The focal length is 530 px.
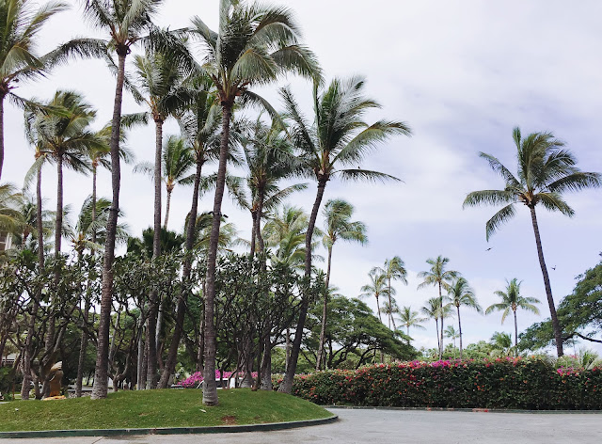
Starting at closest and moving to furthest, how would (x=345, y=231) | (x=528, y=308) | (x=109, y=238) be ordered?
(x=109, y=238) < (x=345, y=231) < (x=528, y=308)

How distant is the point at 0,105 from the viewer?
54.0 ft

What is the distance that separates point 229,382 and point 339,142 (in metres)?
9.98

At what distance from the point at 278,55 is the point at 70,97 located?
38.6 feet

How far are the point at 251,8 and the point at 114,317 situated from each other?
35070 mm

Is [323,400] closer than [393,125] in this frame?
No

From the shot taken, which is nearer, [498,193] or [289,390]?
[289,390]

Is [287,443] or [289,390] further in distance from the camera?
[289,390]

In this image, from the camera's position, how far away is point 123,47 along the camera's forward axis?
15156 mm

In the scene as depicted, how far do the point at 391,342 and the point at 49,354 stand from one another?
26.8 m

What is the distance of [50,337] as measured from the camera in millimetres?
20984

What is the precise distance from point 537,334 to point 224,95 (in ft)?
94.1

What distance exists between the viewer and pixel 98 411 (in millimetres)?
11656

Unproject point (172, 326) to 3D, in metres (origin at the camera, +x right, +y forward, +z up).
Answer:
(-7.70, 31.53, -6.29)

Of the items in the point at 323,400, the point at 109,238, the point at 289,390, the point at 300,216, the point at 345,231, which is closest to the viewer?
the point at 109,238

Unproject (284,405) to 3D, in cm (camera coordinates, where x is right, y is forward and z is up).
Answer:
(-45, 1451, -507)

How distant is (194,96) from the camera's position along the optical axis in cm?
1830

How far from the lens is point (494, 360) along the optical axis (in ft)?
68.7

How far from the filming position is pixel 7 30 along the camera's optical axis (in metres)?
15.5

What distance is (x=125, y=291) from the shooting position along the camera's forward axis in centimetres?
1786

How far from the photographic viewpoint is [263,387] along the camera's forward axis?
19.3 m

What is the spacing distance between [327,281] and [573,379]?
51.8 ft

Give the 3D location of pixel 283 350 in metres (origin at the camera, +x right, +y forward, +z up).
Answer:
(-1.82, 54.88, -13.39)
